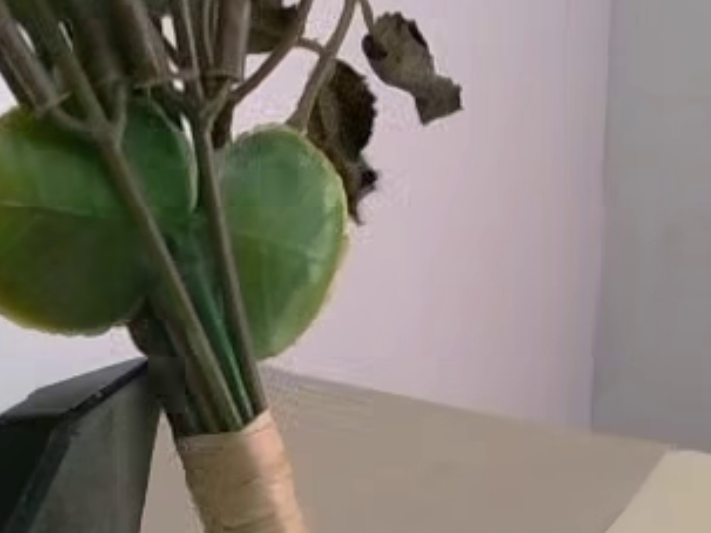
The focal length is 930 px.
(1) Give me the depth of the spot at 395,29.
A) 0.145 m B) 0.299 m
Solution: A)
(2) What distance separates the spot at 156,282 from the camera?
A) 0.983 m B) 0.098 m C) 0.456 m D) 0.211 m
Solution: B)
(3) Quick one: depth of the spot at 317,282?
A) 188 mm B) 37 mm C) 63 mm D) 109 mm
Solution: D)
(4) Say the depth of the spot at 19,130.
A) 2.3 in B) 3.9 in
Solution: B)
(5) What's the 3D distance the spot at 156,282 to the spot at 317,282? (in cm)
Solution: 2.0 cm
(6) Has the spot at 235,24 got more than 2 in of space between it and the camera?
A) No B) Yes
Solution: B)
